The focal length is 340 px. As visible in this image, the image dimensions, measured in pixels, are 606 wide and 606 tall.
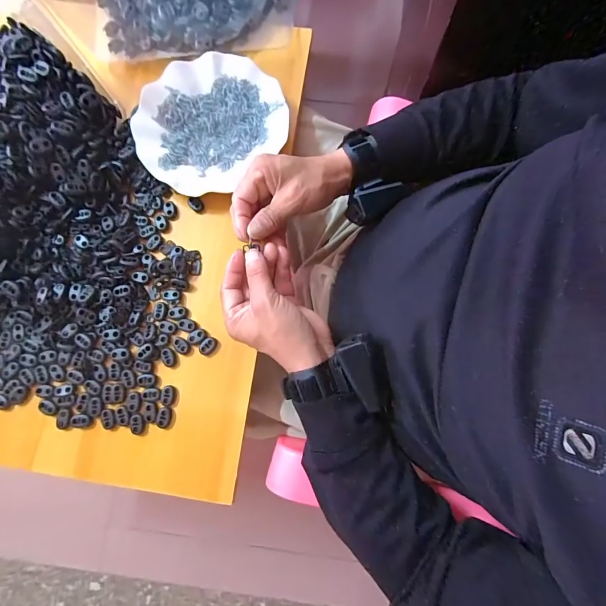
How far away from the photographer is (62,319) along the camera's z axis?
38.5 centimetres

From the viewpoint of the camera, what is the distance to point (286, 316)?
1.010 ft

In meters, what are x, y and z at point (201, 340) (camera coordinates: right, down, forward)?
(-0.113, 0.042, 0.383)

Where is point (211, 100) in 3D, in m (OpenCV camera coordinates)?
(-0.115, -0.254, 0.432)

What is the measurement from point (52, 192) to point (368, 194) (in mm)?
354

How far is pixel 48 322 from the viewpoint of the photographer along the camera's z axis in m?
0.386

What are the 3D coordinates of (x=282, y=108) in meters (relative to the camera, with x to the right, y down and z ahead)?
(-0.025, -0.240, 0.423)

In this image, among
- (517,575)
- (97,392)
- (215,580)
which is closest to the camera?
(517,575)

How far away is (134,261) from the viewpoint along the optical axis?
1.296 ft

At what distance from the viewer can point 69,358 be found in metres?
0.381

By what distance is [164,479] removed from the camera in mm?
356

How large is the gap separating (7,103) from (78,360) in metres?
0.286

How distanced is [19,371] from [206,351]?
209 millimetres

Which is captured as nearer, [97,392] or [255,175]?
[255,175]

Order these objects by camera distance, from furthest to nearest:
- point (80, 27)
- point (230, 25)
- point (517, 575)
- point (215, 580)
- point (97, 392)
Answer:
point (215, 580) → point (80, 27) → point (230, 25) → point (97, 392) → point (517, 575)

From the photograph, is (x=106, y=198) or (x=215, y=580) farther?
(x=215, y=580)

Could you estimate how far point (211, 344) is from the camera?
383 mm

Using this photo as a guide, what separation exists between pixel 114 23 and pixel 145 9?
1.84 inches

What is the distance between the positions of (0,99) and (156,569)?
929mm

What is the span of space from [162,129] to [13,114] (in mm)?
147

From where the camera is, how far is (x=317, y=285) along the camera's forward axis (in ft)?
1.386

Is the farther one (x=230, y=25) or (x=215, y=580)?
(x=215, y=580)

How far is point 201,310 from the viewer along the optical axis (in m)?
0.393
